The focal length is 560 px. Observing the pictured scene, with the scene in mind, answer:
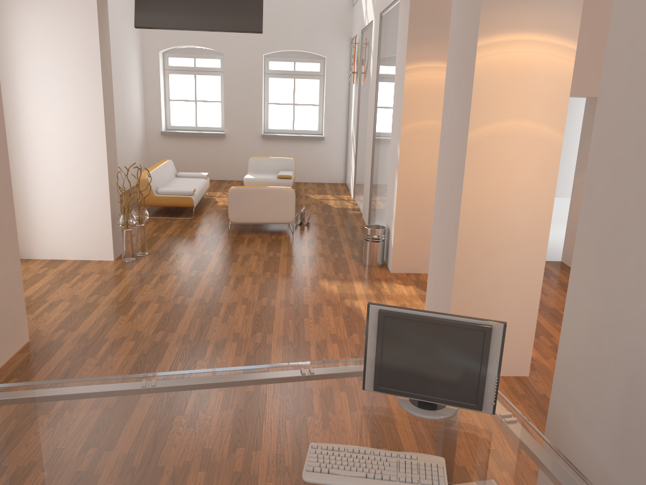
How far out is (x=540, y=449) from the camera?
200 centimetres

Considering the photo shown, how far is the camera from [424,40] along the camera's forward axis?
18.6 feet

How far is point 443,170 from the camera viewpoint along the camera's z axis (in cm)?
419

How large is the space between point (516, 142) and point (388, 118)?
10.9 feet

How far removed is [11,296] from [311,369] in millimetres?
2715

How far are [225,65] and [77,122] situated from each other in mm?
6073

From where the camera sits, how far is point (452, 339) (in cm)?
210

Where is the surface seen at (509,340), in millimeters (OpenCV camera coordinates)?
(1334, 702, 4003)

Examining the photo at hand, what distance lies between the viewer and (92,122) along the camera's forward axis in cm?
598

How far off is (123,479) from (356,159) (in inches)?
352

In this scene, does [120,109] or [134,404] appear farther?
[120,109]

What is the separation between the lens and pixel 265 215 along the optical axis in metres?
7.67

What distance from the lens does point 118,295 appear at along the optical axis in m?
5.34

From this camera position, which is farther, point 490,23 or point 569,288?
point 490,23

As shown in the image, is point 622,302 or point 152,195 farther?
point 152,195

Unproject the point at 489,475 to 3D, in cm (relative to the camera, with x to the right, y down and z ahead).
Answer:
(56, 77, 186)

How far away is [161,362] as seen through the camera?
4.10 metres

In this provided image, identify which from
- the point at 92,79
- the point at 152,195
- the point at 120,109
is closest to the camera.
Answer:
the point at 92,79

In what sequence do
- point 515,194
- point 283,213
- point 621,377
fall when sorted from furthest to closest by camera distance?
point 283,213
point 515,194
point 621,377

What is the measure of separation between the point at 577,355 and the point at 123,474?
5.57 ft

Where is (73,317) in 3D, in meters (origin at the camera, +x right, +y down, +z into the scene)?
(-2.14, 0.65, 4.81)

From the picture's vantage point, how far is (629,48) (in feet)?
6.15

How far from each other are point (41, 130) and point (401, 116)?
383 cm
